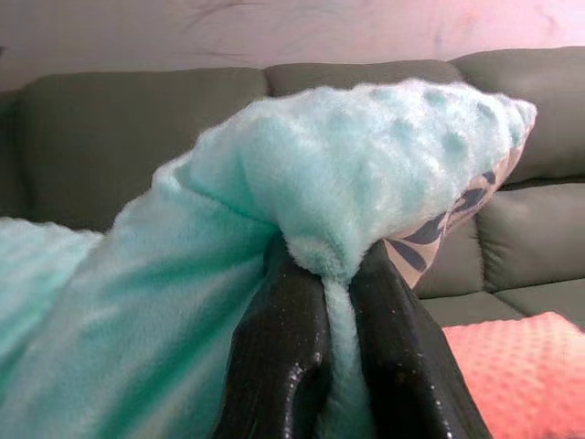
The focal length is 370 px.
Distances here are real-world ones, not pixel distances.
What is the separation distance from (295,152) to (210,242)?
0.117 ft

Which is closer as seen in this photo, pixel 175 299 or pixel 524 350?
pixel 175 299

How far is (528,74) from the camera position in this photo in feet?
2.976

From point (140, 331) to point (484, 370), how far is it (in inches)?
23.39

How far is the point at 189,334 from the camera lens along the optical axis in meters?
0.089

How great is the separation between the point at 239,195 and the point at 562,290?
1077 millimetres

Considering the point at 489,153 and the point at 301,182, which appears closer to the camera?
the point at 301,182

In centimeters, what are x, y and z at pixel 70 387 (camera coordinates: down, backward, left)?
(3.9, -8.5, 5.1)

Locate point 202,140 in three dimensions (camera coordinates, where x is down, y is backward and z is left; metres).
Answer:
(-0.025, -0.119, 0.029)

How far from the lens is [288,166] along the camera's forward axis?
0.080m

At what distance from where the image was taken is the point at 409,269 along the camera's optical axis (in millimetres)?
123

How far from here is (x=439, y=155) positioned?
0.097m

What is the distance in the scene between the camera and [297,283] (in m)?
0.068

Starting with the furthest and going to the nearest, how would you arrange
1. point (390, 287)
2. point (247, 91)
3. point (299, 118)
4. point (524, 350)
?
point (247, 91)
point (524, 350)
point (299, 118)
point (390, 287)

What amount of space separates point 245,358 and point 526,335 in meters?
0.706

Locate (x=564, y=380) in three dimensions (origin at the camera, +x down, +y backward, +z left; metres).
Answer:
(0.238, -0.535, -0.394)

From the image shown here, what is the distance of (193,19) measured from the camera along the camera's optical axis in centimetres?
92.9

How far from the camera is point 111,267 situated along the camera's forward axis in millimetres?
106

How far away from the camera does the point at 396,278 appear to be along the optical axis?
69 millimetres

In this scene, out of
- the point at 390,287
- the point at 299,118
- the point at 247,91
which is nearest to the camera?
the point at 390,287

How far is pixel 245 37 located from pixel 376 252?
39.79 inches

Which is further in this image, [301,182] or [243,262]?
[243,262]
